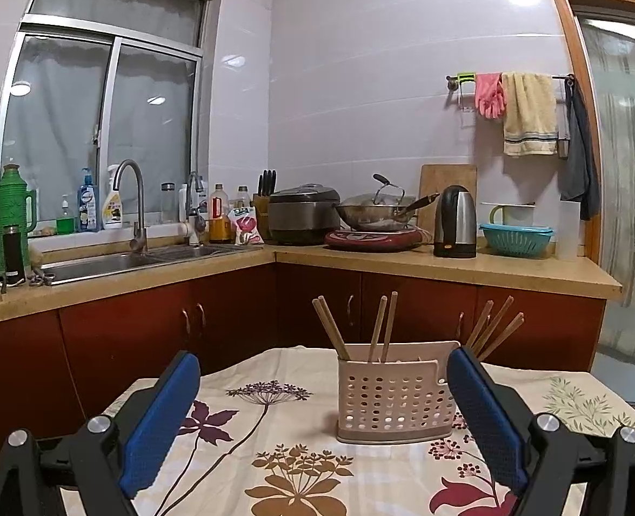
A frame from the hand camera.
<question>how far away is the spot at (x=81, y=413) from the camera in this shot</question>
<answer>Approximately 63.0 centimeters.</answer>
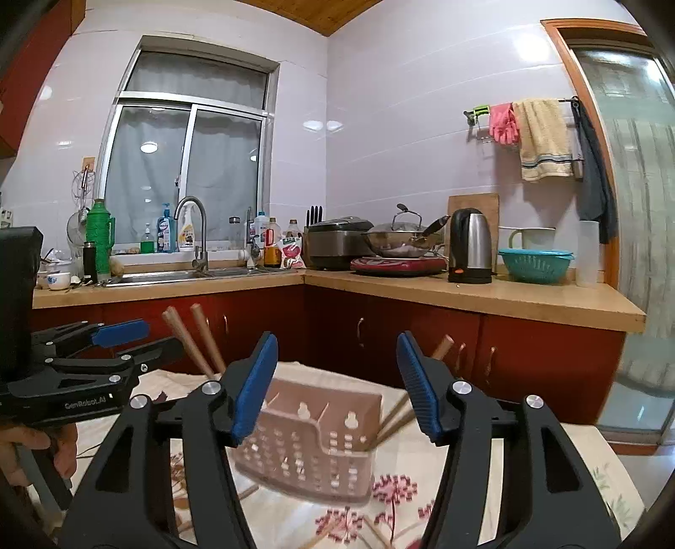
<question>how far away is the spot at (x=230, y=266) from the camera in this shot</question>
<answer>Approximately 137.3 centimeters.</answer>
